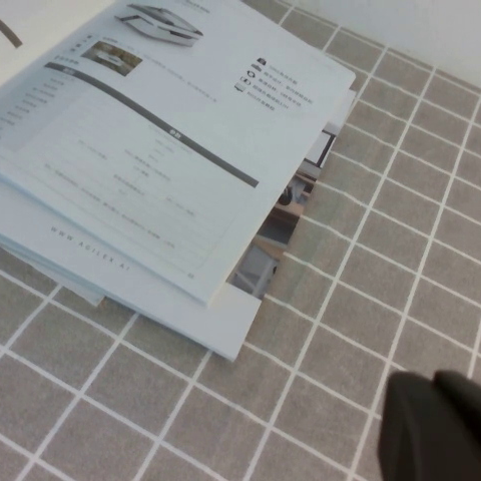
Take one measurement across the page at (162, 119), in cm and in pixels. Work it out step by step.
Actual span ≈ 20.0 cm
Opposite edges: (57, 53), (280, 193)
Span in pixels = √((280 - 57)² + (193 - 53)²) = 263 px
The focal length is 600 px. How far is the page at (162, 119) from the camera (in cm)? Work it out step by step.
Distance = focal length · actual span / span in pixels = 600 · 20.0 / 263 = 45.6 cm
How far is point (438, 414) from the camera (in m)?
0.09
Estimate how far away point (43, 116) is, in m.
0.41
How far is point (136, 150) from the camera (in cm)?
41.4
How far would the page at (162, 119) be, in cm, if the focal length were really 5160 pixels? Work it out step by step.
Distance = focal length · actual span / span in pixels = 5160 · 20.0 / 263 = 392.4 cm
